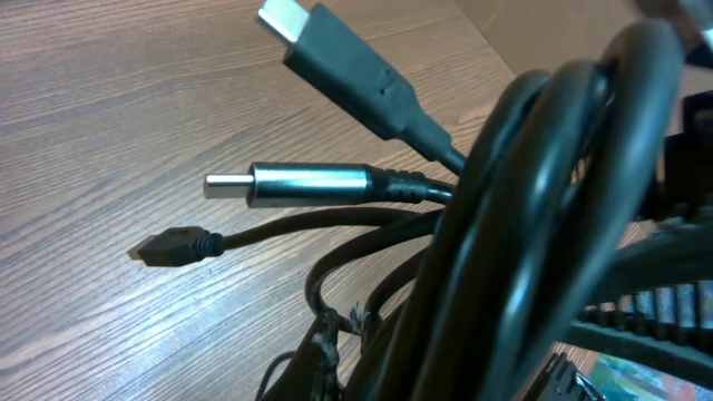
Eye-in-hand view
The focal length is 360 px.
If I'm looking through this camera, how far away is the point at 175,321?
35.0 centimeters
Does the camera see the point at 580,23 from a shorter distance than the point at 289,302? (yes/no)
no
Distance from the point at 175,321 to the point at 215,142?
21.1 centimeters
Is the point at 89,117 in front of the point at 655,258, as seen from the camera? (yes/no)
no
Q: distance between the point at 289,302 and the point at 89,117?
30.1 centimeters
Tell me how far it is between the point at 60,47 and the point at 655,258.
56.6 centimeters
